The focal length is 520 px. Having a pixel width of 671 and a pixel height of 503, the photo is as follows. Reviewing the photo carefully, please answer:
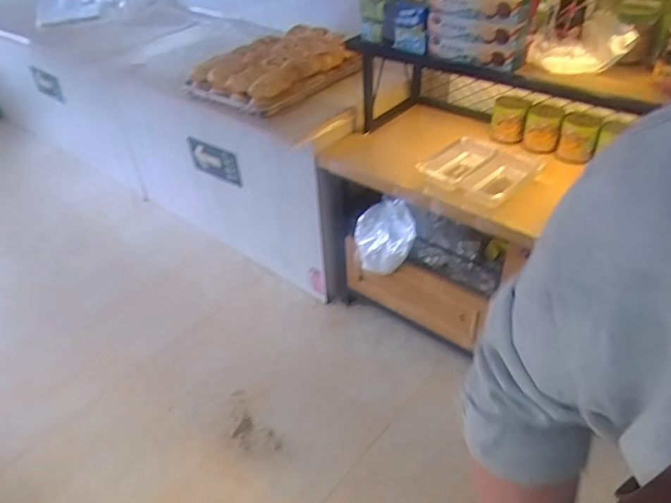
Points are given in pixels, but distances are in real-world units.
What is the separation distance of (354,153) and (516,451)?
1171 mm

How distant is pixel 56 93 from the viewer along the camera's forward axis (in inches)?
95.35

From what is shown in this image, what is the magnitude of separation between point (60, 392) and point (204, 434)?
1.861ft

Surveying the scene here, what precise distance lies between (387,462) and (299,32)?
1353 millimetres

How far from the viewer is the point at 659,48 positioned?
43.03 inches

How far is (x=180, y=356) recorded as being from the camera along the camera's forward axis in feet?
5.626

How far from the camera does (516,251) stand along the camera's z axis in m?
1.283

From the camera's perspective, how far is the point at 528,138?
1.467 meters

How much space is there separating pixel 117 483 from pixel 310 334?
0.736 metres

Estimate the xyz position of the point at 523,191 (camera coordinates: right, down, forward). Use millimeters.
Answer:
(451, -145, 1256)

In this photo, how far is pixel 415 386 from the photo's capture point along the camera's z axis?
1.635 metres

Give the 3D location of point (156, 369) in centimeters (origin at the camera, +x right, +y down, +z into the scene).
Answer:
(-57.1, 37.7, 167.4)

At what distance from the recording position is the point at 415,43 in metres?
1.246

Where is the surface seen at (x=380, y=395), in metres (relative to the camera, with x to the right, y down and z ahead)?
(0.140, 0.450, 1.634)

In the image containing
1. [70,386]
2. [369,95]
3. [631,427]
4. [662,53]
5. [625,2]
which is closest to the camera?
[631,427]

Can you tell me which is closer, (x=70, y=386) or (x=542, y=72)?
(x=542, y=72)

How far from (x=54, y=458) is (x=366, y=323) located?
103.0cm

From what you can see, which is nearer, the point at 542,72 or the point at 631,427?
the point at 631,427

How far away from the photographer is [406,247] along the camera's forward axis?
1.523 meters

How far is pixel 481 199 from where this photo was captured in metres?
1.294

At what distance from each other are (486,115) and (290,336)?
3.227 ft

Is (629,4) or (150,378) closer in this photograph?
(629,4)

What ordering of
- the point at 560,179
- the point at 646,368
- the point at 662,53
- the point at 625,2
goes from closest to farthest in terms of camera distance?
the point at 646,368
the point at 662,53
the point at 625,2
the point at 560,179
